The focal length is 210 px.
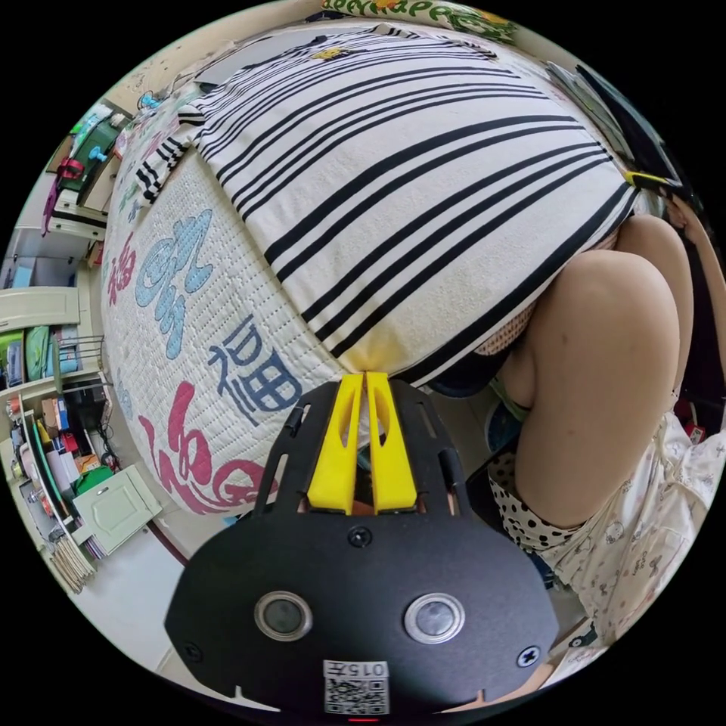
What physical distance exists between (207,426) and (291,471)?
7.35 inches

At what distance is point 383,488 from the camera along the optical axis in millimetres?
63

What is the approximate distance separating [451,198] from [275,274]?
0.16 metres

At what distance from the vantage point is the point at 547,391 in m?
0.18

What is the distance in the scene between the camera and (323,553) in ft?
0.14

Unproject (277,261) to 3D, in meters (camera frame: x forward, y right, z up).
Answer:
(0.157, -0.075, 0.092)

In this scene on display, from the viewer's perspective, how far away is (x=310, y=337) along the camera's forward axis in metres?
0.17

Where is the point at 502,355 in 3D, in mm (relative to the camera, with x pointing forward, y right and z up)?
(200, 147, 15)

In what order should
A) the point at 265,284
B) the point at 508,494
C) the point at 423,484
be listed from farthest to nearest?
1. the point at 508,494
2. the point at 265,284
3. the point at 423,484

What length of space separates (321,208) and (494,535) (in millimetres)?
223

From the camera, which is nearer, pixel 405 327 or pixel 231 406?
pixel 405 327

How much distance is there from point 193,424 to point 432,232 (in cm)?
29.7

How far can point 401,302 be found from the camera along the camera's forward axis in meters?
0.15

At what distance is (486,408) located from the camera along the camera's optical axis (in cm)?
71.1

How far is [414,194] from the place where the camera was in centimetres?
13.3

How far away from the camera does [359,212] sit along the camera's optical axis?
0.14 meters

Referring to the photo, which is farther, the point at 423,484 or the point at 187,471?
the point at 187,471

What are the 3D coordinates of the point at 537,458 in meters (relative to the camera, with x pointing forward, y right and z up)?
(0.218, 0.235, -0.122)

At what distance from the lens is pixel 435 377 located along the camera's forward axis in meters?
0.18

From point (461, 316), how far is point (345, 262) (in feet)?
0.32

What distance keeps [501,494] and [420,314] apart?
0.45m

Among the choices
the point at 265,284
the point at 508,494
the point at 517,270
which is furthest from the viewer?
the point at 508,494

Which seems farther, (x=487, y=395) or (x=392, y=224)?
(x=487, y=395)
